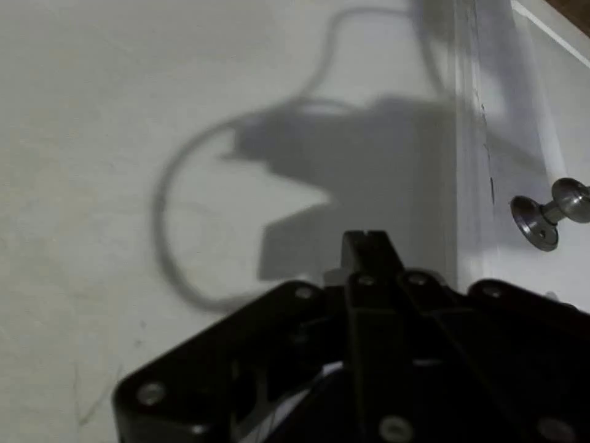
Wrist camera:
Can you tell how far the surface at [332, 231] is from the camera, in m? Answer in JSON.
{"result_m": 0.330}
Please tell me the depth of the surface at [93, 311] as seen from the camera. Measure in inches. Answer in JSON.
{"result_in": 8.7}
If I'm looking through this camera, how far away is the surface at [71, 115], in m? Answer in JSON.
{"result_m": 0.275}
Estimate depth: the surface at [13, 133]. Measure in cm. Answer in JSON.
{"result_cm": 25.2}
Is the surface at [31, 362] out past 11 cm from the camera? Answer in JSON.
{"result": true}
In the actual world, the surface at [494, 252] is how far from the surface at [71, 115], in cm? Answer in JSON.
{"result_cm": 37.0}
